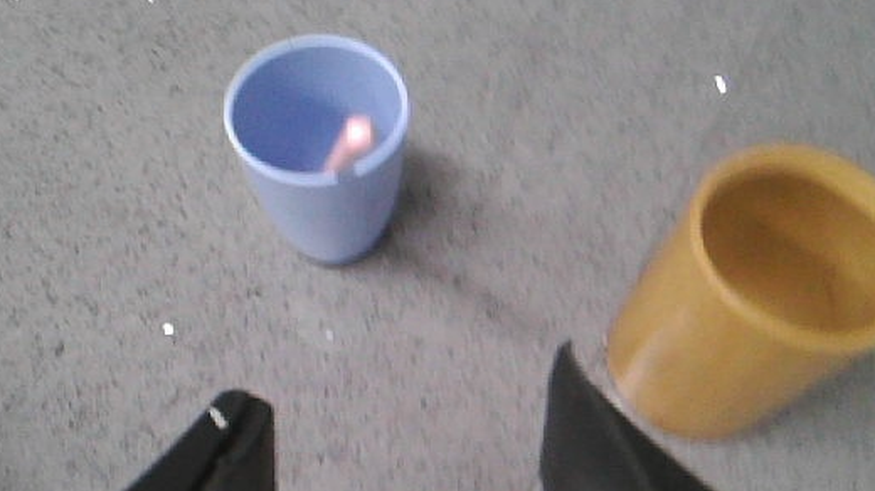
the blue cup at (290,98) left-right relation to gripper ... left
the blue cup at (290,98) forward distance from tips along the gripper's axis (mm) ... 281
